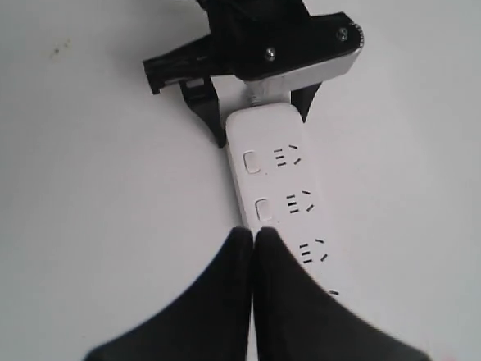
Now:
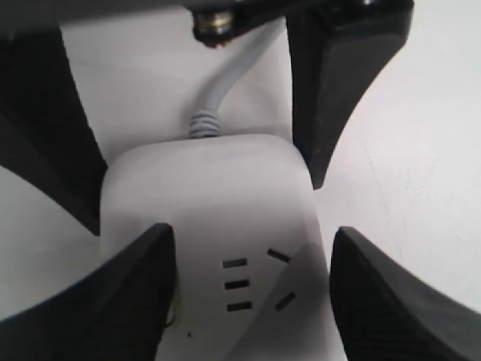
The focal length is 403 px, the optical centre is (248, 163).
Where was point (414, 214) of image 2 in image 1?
[340, 130]
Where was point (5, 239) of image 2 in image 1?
[182, 153]
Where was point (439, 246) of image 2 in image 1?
[350, 141]
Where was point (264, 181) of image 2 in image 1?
[283, 119]
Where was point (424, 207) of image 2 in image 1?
[343, 127]
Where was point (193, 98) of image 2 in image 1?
[245, 90]
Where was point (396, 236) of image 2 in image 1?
[333, 139]
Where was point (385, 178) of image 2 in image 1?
[327, 117]
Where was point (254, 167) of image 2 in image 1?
[279, 114]
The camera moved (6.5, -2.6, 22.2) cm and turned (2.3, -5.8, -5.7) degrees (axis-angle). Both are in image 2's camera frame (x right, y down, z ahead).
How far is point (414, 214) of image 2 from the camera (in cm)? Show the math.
Match in image 1: (340, 130)
Lens distortion: small
Corrected for the turn = (340, 130) rotated by (-2.3, 5.8, 5.7) degrees = (386, 157)
Disparity in y = 157 - 214 = -57 px
Pixels from centre = 157 - 163 = -6 px
Depth = (focal length * move down - pixels from centre * move ahead) / disparity = (403 * (-2.6) - (-6) * 22.2) / (-57) = (-1047.8 - (-133.2)) / (-57) = -914.6 / (-57) = 16.0 cm
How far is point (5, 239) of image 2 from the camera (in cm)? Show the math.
Match in image 1: (182, 153)
Lens distortion: small
Corrected for the turn = (182, 153) rotated by (-2.3, 5.8, 5.7) degrees = (224, 165)
Disparity in x = 224 - 5 = 219 px
Pixels from centre = 224 - 248 = -24 px
Depth = (focal length * move right - pixels from centre * move ahead) / disparity = (403 * 6.5 - (-24) * 22.2) / 219 = (2619.5 - (-532.8)) / 219 = 3152.3 / 219 = 14.4 cm
